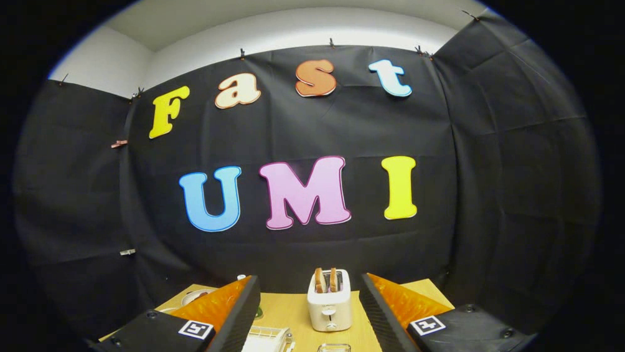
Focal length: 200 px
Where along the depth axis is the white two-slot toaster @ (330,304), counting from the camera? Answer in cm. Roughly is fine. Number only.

42

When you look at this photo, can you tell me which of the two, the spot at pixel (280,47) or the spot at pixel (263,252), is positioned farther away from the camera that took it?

spot at pixel (280,47)

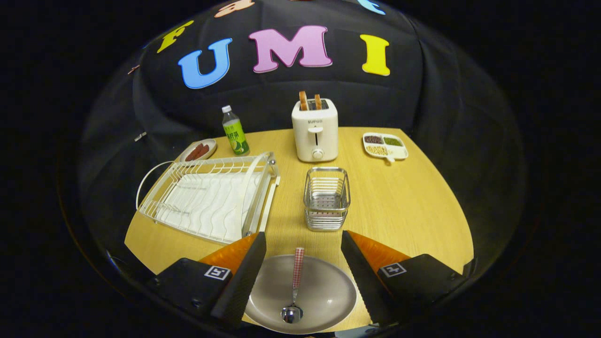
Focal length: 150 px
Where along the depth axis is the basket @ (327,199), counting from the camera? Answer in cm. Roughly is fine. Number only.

33

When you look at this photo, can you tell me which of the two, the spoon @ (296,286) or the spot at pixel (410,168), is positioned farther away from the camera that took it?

spot at pixel (410,168)

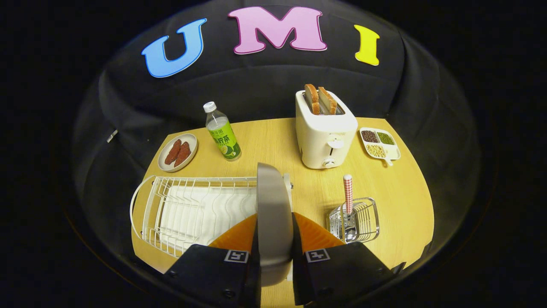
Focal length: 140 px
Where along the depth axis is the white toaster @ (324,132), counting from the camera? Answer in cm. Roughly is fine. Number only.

26

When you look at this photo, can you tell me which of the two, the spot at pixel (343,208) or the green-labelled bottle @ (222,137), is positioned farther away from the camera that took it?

green-labelled bottle @ (222,137)

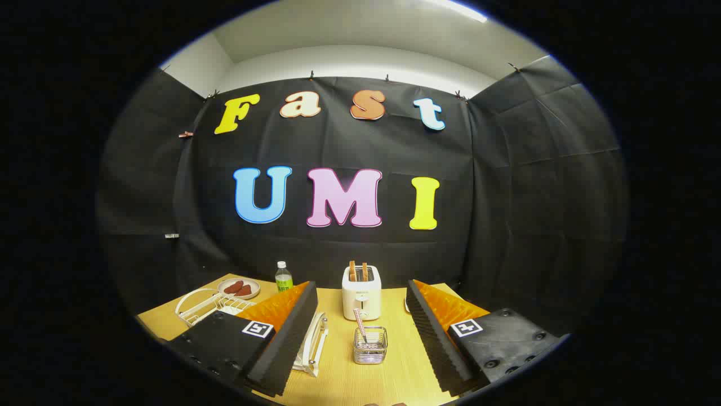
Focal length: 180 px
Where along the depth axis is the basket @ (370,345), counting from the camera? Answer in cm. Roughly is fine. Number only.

34

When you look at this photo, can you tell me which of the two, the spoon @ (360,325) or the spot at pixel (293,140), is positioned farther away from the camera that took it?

spot at pixel (293,140)

